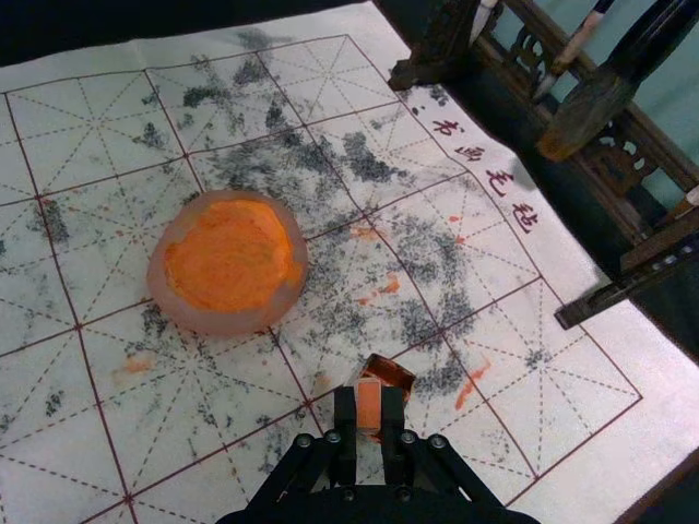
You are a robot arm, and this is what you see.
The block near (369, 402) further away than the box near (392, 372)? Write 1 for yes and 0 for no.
0
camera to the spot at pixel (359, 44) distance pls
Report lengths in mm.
The spot at pixel (359, 44) sits about 420 millimetres away.
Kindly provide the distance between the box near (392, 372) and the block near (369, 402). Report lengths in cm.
My estimate is 7.0 centimetres.
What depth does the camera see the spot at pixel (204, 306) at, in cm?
Looks like 24.6 centimetres.
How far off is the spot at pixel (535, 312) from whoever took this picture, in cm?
Around 30.2 centimetres.
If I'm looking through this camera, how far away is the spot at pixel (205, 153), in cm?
About 32.1 centimetres from the camera.
